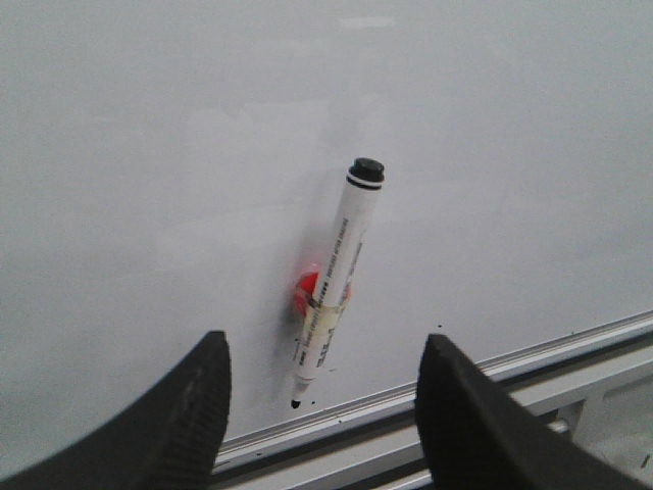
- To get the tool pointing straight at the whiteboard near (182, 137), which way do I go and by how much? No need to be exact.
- You'd go 5 centimeters left and 4 centimeters up.
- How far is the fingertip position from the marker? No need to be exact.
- About 11 centimeters from the marker.
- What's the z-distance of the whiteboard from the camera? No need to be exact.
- I'd say 19 centimeters.
